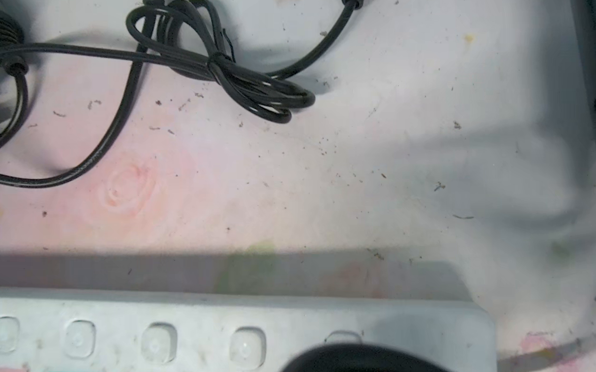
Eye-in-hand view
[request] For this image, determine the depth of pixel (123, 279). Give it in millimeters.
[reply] 198
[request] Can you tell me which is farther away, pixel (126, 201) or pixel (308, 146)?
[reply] pixel (126, 201)
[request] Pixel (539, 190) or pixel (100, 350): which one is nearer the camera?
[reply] pixel (539, 190)
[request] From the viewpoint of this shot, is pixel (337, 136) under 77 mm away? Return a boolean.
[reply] False
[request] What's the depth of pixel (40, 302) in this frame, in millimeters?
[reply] 174
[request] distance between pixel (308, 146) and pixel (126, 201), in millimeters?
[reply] 113
